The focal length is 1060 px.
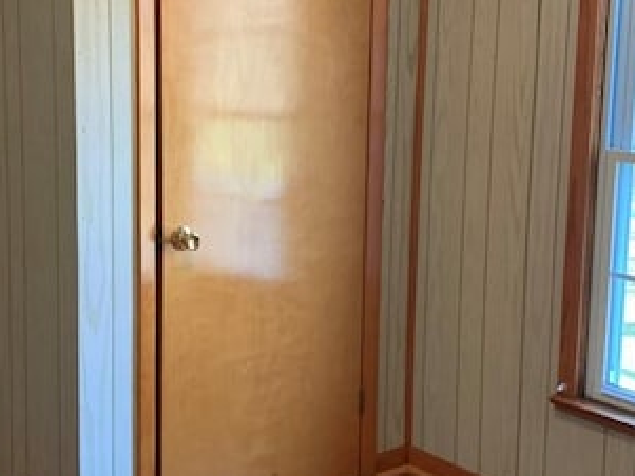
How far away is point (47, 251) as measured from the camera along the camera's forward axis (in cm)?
281

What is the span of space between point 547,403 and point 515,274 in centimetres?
38

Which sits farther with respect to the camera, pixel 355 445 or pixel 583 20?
pixel 355 445

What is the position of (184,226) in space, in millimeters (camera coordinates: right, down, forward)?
(-361, -32, 2875)

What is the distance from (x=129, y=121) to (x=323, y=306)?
2.96 feet

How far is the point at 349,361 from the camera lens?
3.37 m

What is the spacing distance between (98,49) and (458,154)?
1197 millimetres

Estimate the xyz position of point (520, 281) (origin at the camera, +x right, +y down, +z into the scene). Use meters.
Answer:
(0.60, 0.13, 3.14)

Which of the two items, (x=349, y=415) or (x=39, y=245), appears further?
(x=349, y=415)

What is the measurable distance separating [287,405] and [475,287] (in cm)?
68

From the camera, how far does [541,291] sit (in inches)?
121

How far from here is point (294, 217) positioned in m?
3.13

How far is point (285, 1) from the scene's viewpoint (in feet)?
9.76

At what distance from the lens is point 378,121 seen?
10.7 ft

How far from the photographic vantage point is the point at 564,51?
9.60 feet

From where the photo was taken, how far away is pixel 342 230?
3.26m

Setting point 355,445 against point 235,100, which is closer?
point 235,100

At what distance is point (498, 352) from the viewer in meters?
3.24

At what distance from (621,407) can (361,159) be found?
1048mm

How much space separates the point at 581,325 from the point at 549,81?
27.3 inches

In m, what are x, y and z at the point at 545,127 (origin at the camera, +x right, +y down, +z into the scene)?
(0.65, -0.32, 3.00)
